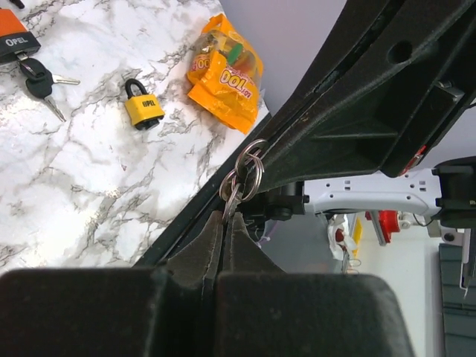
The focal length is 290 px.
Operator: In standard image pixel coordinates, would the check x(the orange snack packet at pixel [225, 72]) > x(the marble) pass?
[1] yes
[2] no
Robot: 1
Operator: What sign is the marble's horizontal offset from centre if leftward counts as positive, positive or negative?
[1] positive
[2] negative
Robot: 1
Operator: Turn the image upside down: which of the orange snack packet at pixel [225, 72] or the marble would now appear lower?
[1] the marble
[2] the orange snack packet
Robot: 2
